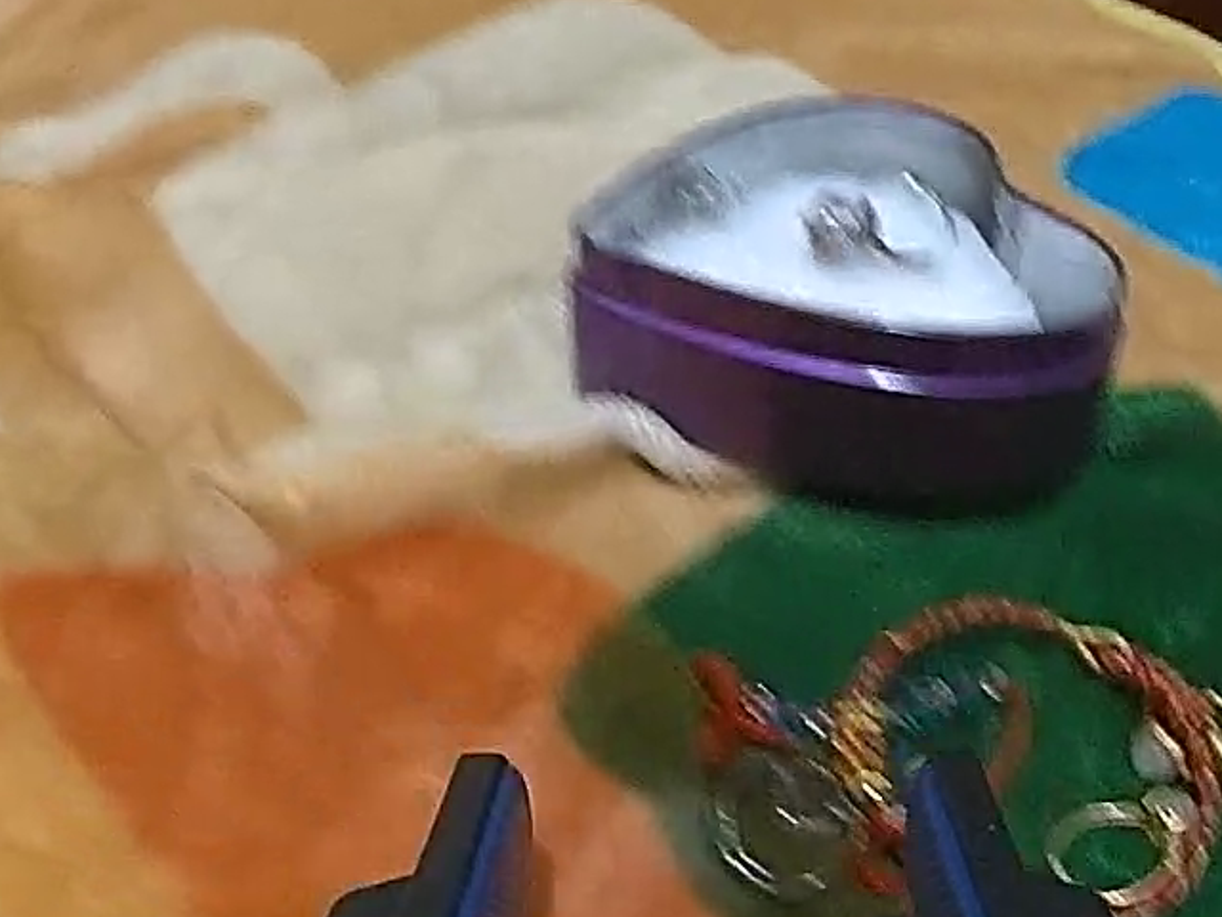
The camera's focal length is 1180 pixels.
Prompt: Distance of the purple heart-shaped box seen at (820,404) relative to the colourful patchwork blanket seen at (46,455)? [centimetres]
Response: 12.7cm

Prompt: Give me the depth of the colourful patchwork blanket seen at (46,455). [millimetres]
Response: 165mm

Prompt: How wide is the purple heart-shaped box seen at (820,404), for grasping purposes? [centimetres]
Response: 9.5cm

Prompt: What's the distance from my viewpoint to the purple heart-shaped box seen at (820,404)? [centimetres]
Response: 19.3cm

